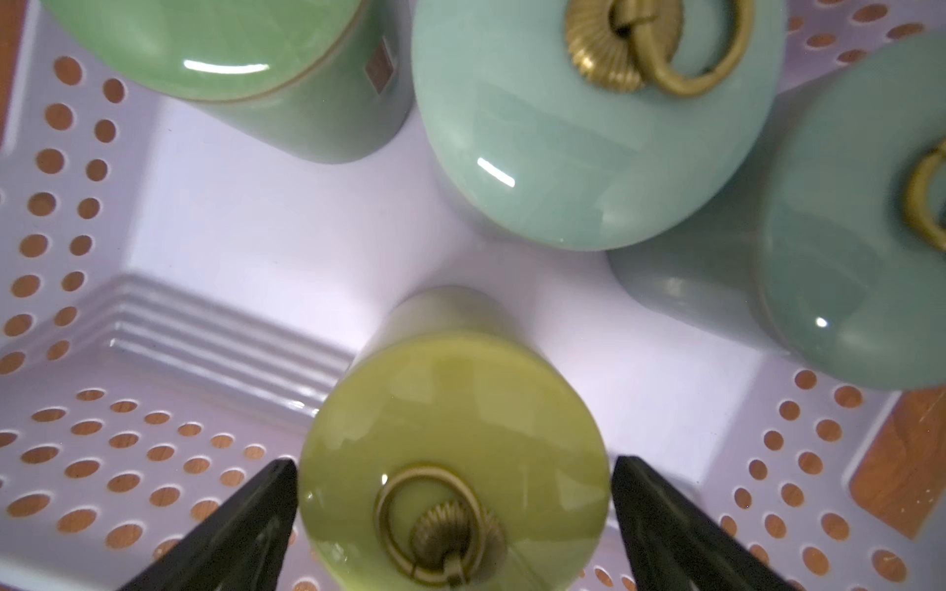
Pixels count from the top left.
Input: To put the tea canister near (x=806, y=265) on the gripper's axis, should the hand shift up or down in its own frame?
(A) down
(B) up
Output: B
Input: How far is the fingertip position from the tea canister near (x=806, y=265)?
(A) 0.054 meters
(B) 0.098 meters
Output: B
